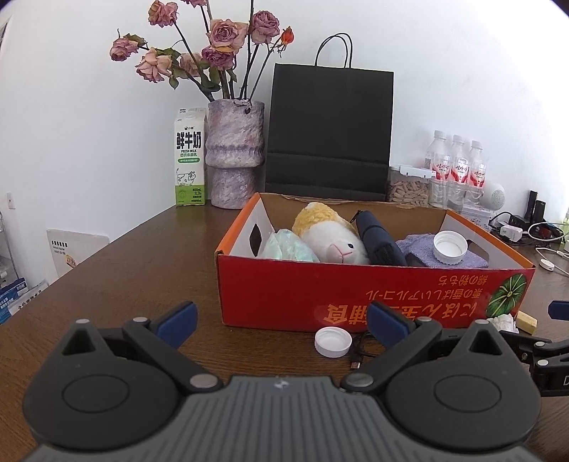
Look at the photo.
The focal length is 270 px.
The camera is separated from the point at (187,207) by 58.6 centimetres.
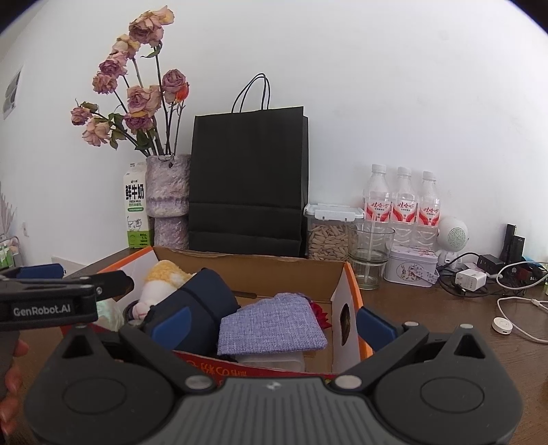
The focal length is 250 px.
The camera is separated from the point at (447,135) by 46.5 centimetres.
